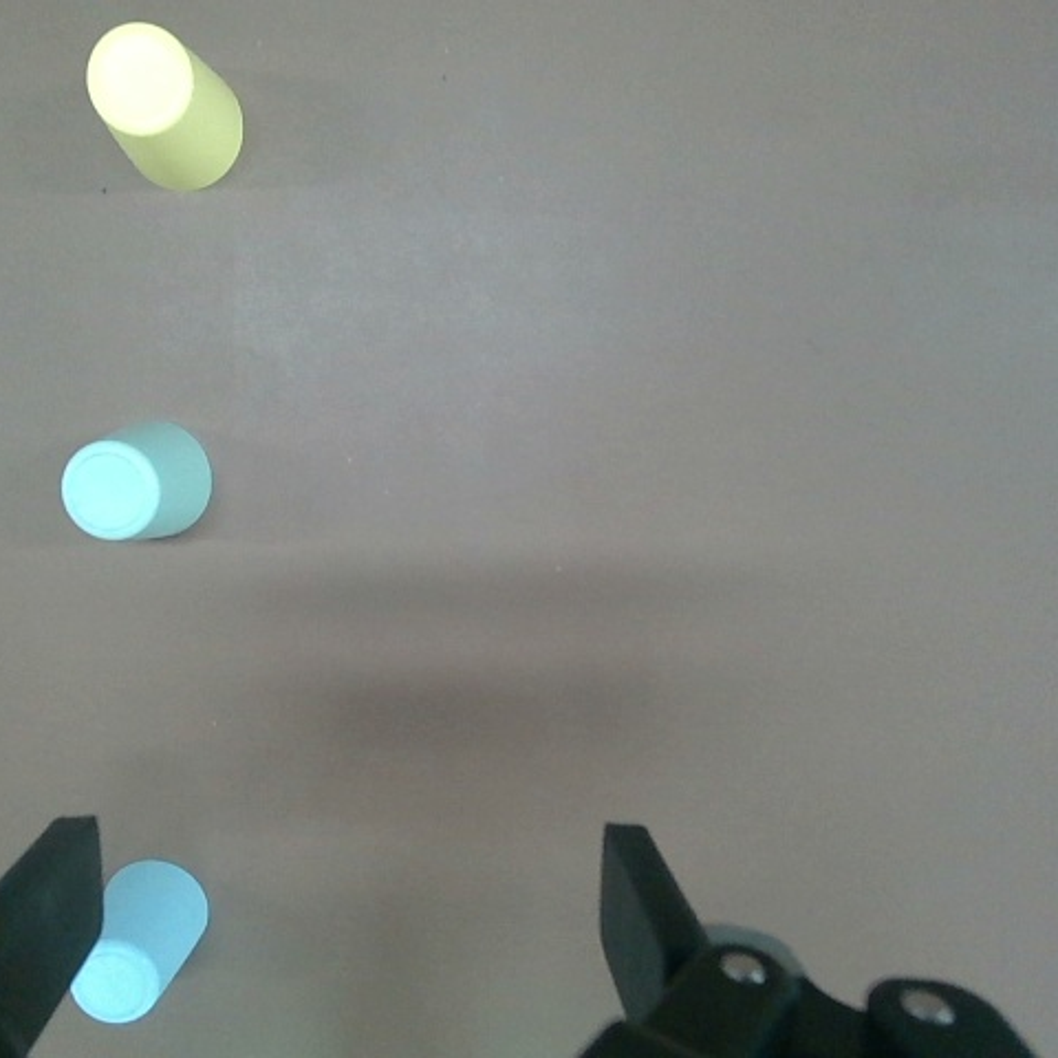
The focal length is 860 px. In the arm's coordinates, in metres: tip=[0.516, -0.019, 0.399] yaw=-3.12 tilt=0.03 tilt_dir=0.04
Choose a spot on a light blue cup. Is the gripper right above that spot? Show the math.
Light blue cup: at (137, 483)
Going straight down, the gripper lands at: (409, 551)
Gap right in the picture: about -0.150 m
Gap up in the picture: about 0.052 m
Picture right, in the arm's axes = (cos(yaw), sin(yaw)) = (cos(-3.12), sin(-3.12)) = (-1.000, -0.022)
Picture up, in the arm's axes = (-sin(yaw), cos(yaw)) = (0.022, -1.000)
Move = gap right * picture right + gap up * picture up = -0.150 * (-1.000, -0.022) + 0.052 * (0.022, -1.000) = (0.151, -0.049) m
New position = tip + move = (0.516, -0.019) + (0.151, -0.049) = (0.667, -0.068) m
Distance to move = sqrt(0.151^2 + (-0.049)^2) = 0.159 m
Lined up (within 0.02 m)? 0.159 >= 0.02, so no
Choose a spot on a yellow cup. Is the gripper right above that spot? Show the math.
Yellow cup: at (168, 109)
Going straight down, the gripper lands at: (409, 551)
Gap right in the picture: about -0.122 m
Gap up in the picture: about 0.251 m
Picture right, in the arm's axes = (cos(yaw), sin(yaw)) = (cos(-3.12), sin(-3.12)) = (-1.000, -0.022)
Picture up, in the arm's axes = (-sin(yaw), cos(yaw)) = (0.022, -1.000)
Move = gap right * picture right + gap up * picture up = -0.122 * (-1.000, -0.022) + 0.251 * (0.022, -1.000) = (0.128, -0.248) m
New position = tip + move = (0.516, -0.019) + (0.128, -0.248) = (0.644, -0.267) m
Distance to move = sqrt(0.128^2 + (-0.248)^2) = 0.279 m
Lined up (within 0.02 m)? 0.279 >= 0.02, so no
